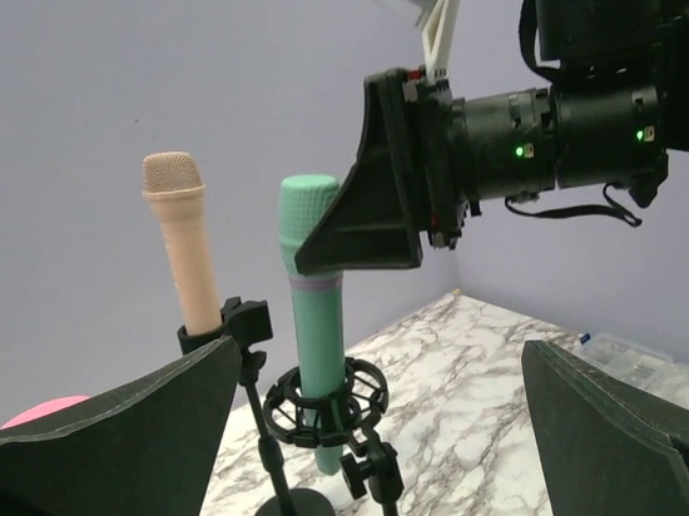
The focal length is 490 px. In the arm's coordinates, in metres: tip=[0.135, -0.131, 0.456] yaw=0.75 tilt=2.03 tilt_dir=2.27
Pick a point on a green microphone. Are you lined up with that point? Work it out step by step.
Green microphone: pixel (311, 296)
Where the gripper would land if it went straight down: below the image
Gap right in the image: about -0.060 m
Gap up in the image: about 0.163 m
Image right, in the arm's axes = (cos(yaw), sin(yaw)) = (cos(0.75), sin(0.75)) = (0.732, 0.682)
Image up, in the arm's axes = (-sin(yaw), cos(yaw)) = (-0.682, 0.732)
Move = gap right * image right + gap up * image up = -0.060 * (0.732, 0.682) + 0.163 * (-0.682, 0.732) = (-0.155, 0.078) m
Goal = tip + move = (0.135, -0.131) + (-0.155, 0.078) = (-0.020, -0.053) m
Distance to move = sqrt((-0.155)^2 + 0.078^2) = 0.174 m
Lined up (within 0.02 m)? 0.174 >= 0.02, so no
